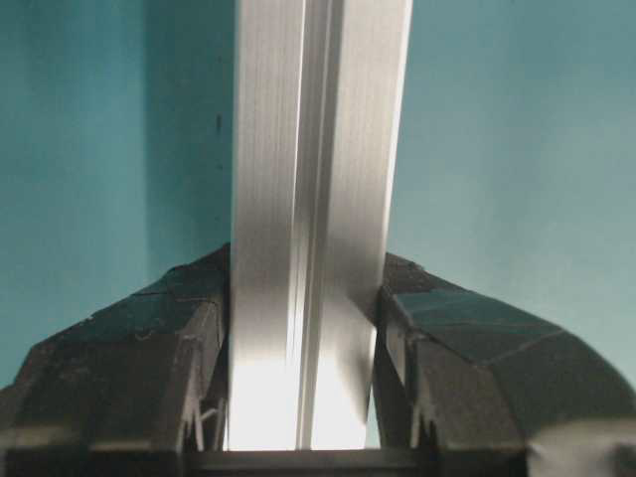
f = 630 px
depth to pixel 612,205:
0.220 metres
depth to pixel 541,172:
0.216 metres
depth to pixel 596,283:
0.230 metres
